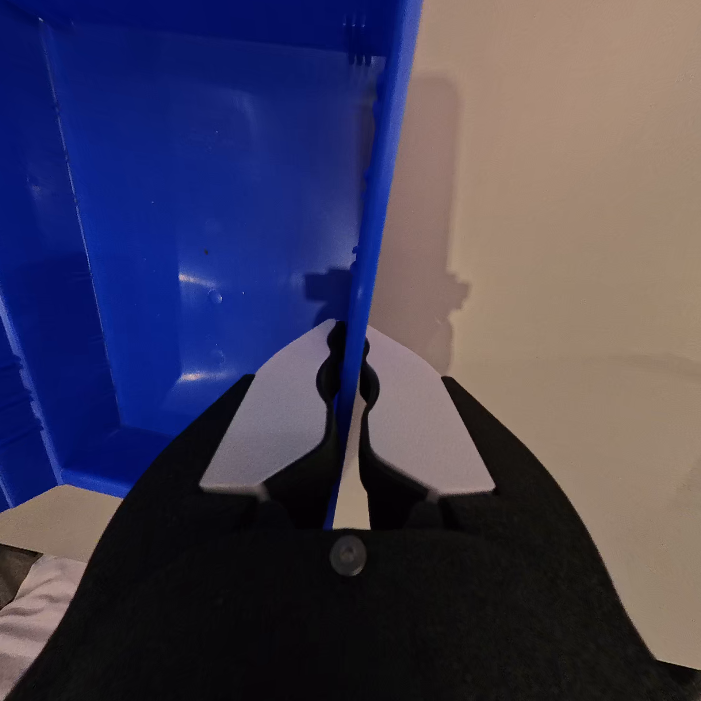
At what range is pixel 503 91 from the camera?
138 mm

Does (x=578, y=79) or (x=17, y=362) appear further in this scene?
(x=17, y=362)

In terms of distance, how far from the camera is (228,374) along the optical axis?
0.699 feet

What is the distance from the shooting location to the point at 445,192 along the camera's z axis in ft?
0.515

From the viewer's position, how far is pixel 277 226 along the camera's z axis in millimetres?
170

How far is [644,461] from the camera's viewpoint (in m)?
0.197

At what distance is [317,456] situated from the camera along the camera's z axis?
0.069 metres

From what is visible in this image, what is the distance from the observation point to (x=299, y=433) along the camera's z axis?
0.074m

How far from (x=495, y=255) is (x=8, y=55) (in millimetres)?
263

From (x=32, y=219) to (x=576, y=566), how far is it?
270 millimetres

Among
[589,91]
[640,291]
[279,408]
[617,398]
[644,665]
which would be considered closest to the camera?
[644,665]

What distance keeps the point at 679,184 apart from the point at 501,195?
0.261ft

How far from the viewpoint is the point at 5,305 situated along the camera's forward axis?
16.3cm

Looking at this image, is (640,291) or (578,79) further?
(640,291)

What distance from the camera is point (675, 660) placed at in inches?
11.03

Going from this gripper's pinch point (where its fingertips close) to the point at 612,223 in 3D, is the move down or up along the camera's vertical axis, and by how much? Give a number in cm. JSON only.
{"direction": "up", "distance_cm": 5.5}

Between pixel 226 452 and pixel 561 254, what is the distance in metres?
0.186

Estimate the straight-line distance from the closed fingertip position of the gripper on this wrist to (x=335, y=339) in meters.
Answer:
0.028

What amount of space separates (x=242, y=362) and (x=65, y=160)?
155 millimetres

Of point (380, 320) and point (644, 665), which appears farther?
point (380, 320)

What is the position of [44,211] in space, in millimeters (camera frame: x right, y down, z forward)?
(-177, -80, 170)

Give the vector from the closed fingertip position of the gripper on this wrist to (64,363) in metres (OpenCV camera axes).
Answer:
(-0.191, 0.019, 0.054)

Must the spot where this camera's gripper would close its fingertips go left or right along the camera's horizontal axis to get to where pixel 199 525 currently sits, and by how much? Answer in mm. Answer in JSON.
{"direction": "left", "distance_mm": 28}

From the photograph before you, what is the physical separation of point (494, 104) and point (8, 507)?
0.360 metres

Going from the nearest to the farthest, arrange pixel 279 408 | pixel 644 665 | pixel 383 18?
pixel 644 665 → pixel 279 408 → pixel 383 18

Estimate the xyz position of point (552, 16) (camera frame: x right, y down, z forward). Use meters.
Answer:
(0.087, -0.143, 0.126)

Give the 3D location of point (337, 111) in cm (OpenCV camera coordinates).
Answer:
(-0.7, -11.9, 14.7)
